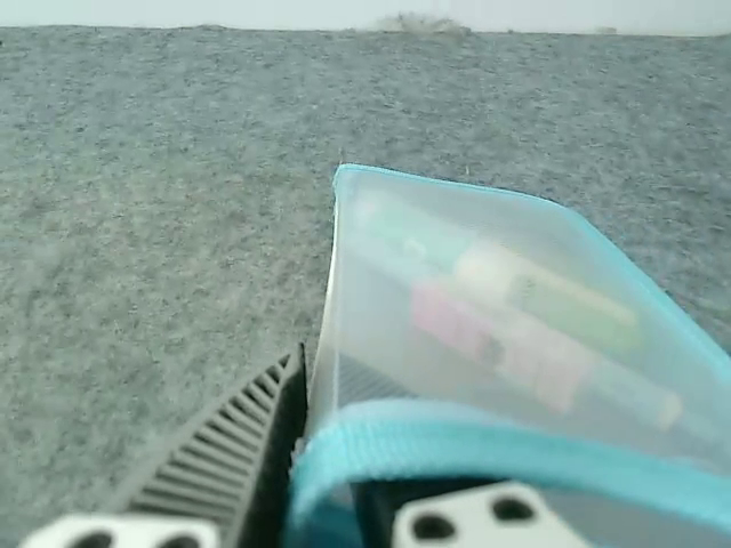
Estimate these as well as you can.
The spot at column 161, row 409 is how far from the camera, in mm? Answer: 187 mm
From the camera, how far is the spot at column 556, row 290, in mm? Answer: 206 mm
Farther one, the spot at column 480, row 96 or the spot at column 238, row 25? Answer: The spot at column 238, row 25
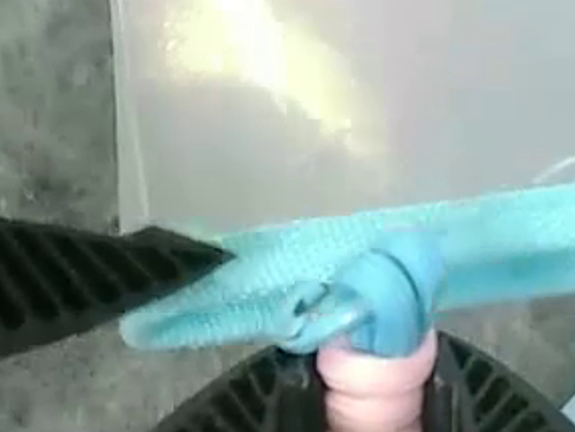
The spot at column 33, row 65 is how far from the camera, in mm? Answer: 223 mm
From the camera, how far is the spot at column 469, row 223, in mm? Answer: 168 mm
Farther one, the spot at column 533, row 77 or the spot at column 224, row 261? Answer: The spot at column 533, row 77
